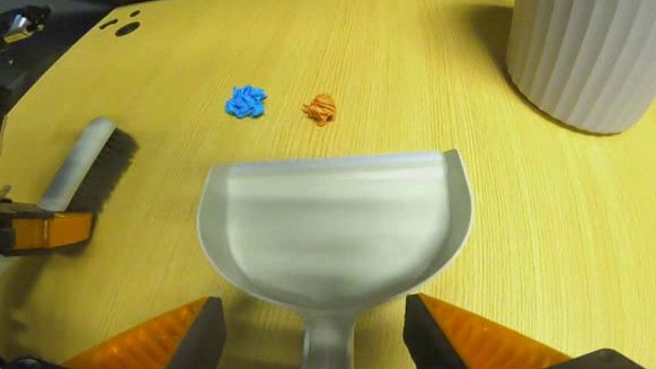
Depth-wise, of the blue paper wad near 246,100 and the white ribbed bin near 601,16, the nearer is the white ribbed bin.
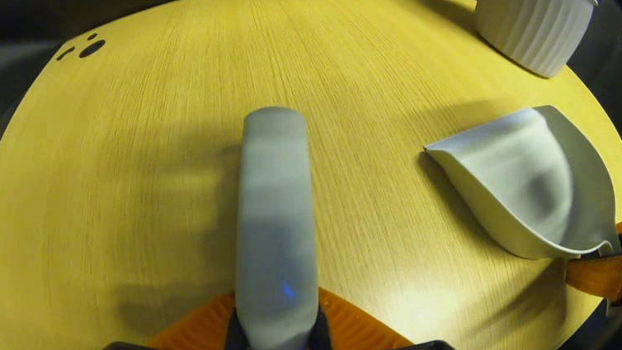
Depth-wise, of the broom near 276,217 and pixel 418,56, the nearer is the broom near 276,217.
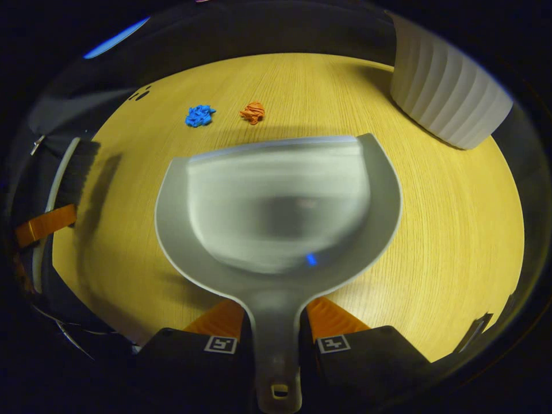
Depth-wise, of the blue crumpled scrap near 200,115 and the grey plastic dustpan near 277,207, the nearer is the grey plastic dustpan.
